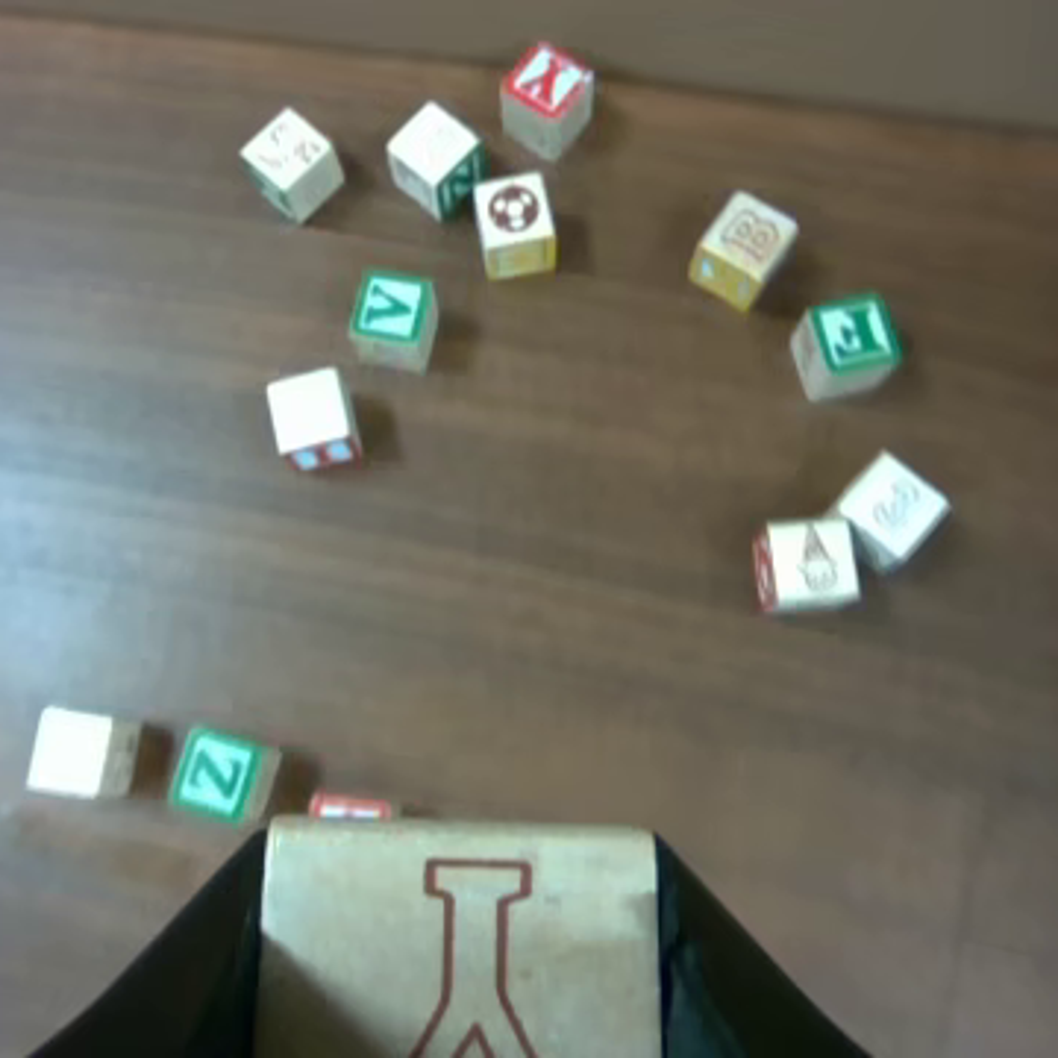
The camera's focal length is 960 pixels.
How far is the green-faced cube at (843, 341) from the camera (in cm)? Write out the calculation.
Physical size ~ 3.7 cm
Edge pixels: (834, 305), (858, 393)
Size in the image = sqrt((858 - 834)**2 + (393 - 305)**2) = 91 px
Depth = focal length * physical size / size in the image = 960 * 3.7 / 91 = 39.0 cm
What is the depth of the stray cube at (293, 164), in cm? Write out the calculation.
Physical size ~ 3.9 cm
Edge pixels: (261, 132), (328, 198)
Size in the image = sqrt((328 - 261)**2 + (198 - 132)**2) = 94 px
Depth = focal length * physical size / size in the image = 960 * 3.9 / 94 = 39.8 cm
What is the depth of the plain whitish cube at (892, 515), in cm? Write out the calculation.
Physical size ~ 3.3 cm
Edge pixels: (856, 480), (921, 544)
Size in the image = sqrt((921 - 856)**2 + (544 - 480)**2) = 91 px
Depth = focal length * physical size / size in the image = 960 * 3.3 / 91 = 34.8 cm
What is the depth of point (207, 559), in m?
0.406
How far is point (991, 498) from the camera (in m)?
0.384
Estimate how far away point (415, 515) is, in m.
0.403
